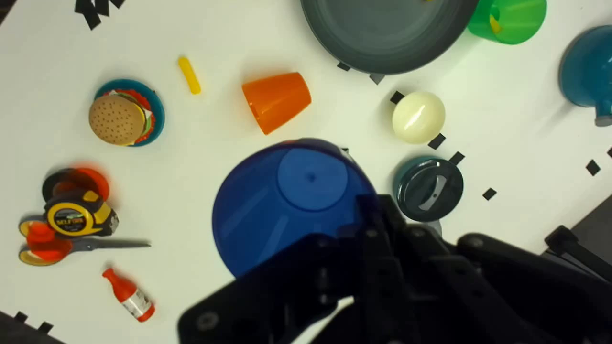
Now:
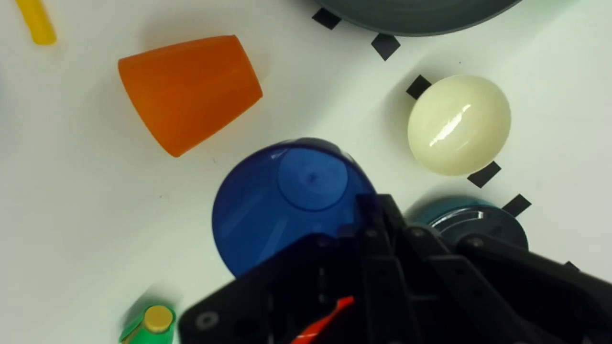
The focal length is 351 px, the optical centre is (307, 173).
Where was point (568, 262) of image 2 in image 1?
[490, 188]
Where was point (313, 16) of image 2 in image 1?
[337, 65]
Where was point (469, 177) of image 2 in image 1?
[428, 144]
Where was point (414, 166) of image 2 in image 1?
[397, 140]
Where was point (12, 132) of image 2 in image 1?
[175, 141]
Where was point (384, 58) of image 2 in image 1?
[376, 83]
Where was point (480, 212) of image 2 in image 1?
[437, 162]
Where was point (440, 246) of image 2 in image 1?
on the gripper
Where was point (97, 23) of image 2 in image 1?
[223, 78]
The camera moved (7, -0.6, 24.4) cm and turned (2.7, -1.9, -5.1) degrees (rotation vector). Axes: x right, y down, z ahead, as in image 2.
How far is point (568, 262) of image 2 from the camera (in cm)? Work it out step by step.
Same point in image 1: (490, 188)
Lens distortion: small
With the camera's turn undone = (490, 188) rotated by (-2.7, 1.9, 5.1) degrees = (503, 222)
Disparity in x = 503 − 568 = -65 px
Pixels from centre = 503 − 307 = 196 px
Depth = (focal length × move right − pixels from centre × move ahead) ÷ disparity = (351 × 7 − 196 × 24.4) ÷ (-65) = (2457 − 4782.4) ÷ (-65) = -2325.4 ÷ (-65) = 35.8 cm
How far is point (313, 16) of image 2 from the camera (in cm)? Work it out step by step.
Same point in image 1: (337, 65)
Lens distortion: small
With the camera's turn undone = (337, 65) rotated by (-2.7, 1.9, 5.1) degrees = (357, 86)
Disparity in y = 86 − 16 = 70 px
Pixels from centre = 86 − 173 = -87 px
Depth = (focal length × move down − pixels from centre × move ahead) ÷ disparity = (351 × (-0.6) − (-87) × 24.4) ÷ 70 = (-210.6 − (-2122.8)) ÷ 70 = 1912.2 ÷ 70 = 27.3 cm
